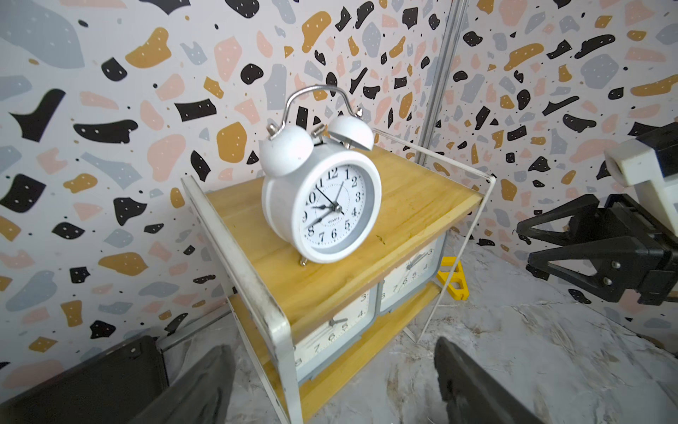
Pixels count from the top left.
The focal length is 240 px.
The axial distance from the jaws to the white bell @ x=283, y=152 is 0.076 m.
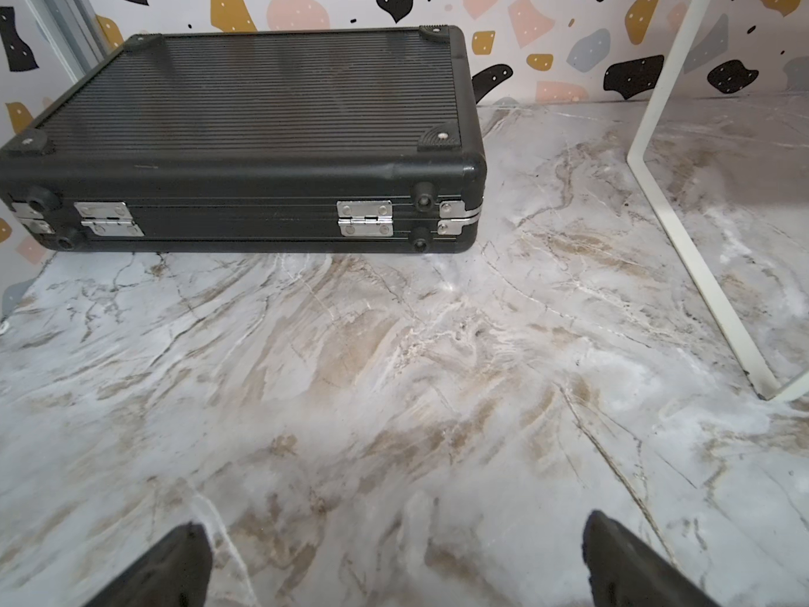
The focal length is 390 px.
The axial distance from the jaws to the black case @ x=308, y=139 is 0.188 m.
